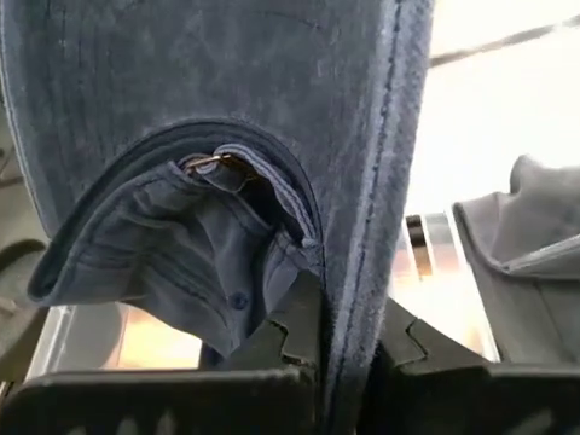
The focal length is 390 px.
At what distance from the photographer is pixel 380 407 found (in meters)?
0.07

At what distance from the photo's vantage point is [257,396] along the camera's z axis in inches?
1.36

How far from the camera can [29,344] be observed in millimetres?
294

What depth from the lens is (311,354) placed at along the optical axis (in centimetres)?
6.2

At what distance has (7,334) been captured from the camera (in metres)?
0.31

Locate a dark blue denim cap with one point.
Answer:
(218, 144)

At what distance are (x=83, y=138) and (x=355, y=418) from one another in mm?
149

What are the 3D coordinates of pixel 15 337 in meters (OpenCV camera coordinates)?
(-0.210, 0.092, 0.301)

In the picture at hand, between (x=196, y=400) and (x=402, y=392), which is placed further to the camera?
(x=402, y=392)

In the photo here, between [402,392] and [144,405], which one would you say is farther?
[402,392]

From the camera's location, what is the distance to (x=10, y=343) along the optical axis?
29.9cm

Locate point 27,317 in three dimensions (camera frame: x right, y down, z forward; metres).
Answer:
(-0.207, 0.078, 0.310)

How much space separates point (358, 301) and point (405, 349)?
0.01 metres

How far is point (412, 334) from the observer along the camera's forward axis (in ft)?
0.23

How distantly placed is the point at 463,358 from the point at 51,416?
5.5 cm

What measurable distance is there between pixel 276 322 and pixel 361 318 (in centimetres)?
1.6

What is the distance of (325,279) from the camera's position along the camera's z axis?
0.312 ft
